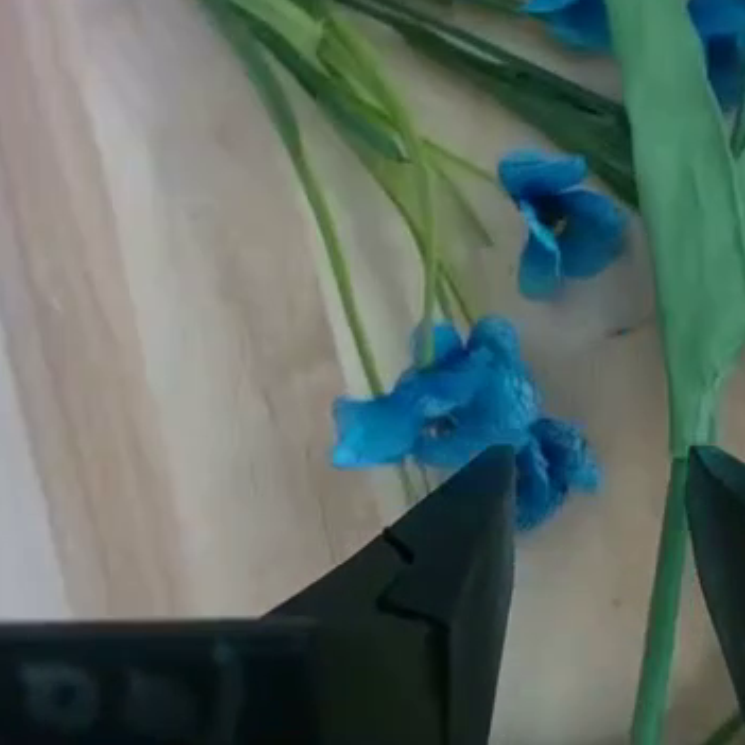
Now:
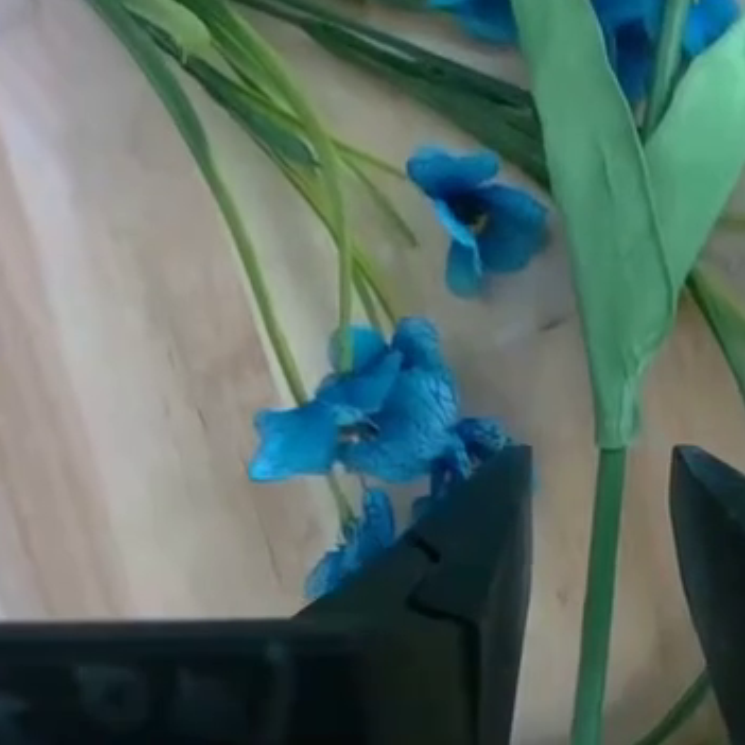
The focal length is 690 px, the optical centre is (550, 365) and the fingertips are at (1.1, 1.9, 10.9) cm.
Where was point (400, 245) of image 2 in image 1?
[475, 244]
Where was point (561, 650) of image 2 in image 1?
[616, 656]
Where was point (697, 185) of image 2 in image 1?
out of view
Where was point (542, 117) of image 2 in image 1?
[633, 128]
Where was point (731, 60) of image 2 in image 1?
out of view
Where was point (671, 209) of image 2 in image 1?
out of view
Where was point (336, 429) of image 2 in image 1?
[420, 421]
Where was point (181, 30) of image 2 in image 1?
[284, 23]
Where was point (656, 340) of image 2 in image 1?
[736, 352]
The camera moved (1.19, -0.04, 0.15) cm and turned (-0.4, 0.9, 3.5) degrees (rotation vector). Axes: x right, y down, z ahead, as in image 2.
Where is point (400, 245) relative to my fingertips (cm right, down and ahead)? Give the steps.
In image 1: (475, 244)
Lens distortion: small
Without the rotation = (475, 244) rotated by (0.4, -0.9, -3.5) degrees = (456, 244)
Shift in x = 456 − 400 = 56 px
Pixels from centre = 456 − 550 = -94 px
Depth = (focal length × move right − pixels from centre × move ahead) / shift = (690 × 1.19 − (-94) × 0.15) / 56 = (821.1 − (-14.1)) / 56 = 835.2 / 56 = 14.9 cm
Right of the camera = (x − centre x) × depth / focal length = (400 − 550) × 14.9 / 690 = -3.2 cm
Down from the camera = (y − centre y) × depth / focal length = (245 − 365) × 14.9 / 690 = -2.6 cm
From the fingertips = (right, down, depth) − fingertips = (-3.2, -2.6, 14.9) − (1.1, 1.9, 10.9) = (-4.3, -4.5, 4.0) cm
Between the fingers? no
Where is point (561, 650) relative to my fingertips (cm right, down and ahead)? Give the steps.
In image 1: (616, 656)
Lens distortion: small
Without the rotation = (616, 656) rotated by (0.4, -0.9, -3.5) degrees = (622, 646)
Shift in x = 622 − 561 = 61 px
Pixels from centre = 622 − 550 = 72 px
Depth = (focal length × move right − pixels from centre × move ahead) / shift = (690 × 1.19 − 72 × 0.15) / 61 = (821.1 − 10.8) / 61 = 810.3 / 61 = 13.3 cm
Right of the camera = (x − centre x) × depth / focal length = (561 − 550) × 13.3 / 690 = 0.2 cm
Down from the camera = (y − centre y) × depth / focal length = (650 − 365) × 13.3 / 690 = 5.5 cm
From the fingertips = (right, down, depth) − fingertips = (0.2, 5.5, 13.3) − (1.1, 1.9, 10.9) = (-0.9, 3.6, 2.4) cm
Between the fingers? no
